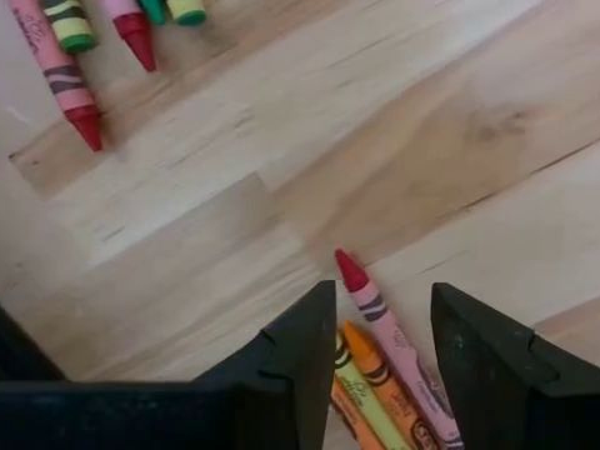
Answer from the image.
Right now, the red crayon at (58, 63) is 11 cm from the gripper tips.
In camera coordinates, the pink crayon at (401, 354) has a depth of 13 cm.
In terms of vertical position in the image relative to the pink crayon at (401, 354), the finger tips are further up.
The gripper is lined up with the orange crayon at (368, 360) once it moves 0 cm to the left and 3 cm down.
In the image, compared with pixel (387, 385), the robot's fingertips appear higher.
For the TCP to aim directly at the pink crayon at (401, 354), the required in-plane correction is 1 cm to the right and 3 cm down.
